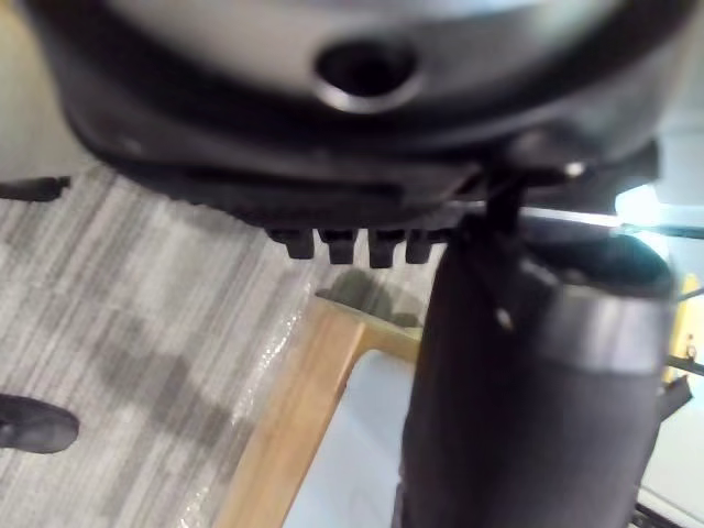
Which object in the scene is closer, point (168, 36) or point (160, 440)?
point (168, 36)

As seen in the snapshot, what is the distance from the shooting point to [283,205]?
2.62 inches

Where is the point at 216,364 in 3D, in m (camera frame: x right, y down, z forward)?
(-0.307, 0.170, 0.668)

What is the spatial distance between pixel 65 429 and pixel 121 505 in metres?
0.200

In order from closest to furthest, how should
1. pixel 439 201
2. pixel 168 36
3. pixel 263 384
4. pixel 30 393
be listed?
pixel 168 36, pixel 439 201, pixel 30 393, pixel 263 384

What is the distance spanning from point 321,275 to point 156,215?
0.338 m

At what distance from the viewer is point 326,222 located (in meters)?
0.083

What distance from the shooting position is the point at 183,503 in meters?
0.696

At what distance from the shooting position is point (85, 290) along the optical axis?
520mm

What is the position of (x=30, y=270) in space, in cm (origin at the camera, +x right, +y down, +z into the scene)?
(-49.6, -1.6, 47.8)

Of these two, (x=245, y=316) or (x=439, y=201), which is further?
(x=245, y=316)

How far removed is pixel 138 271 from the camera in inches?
21.80

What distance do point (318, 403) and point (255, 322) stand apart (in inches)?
8.73

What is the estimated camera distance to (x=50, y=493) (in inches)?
21.51

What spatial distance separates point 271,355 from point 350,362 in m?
0.236

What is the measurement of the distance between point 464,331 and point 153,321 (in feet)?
2.173

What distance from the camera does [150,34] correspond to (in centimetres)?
4.1

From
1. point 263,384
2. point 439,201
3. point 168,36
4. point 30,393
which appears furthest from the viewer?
point 263,384

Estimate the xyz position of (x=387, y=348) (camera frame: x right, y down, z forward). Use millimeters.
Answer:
(35, 112, 549)

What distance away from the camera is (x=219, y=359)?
0.669 m

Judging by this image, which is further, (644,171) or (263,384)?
(263,384)

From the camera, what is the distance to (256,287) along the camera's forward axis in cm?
68.2

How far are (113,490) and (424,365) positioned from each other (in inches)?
31.97
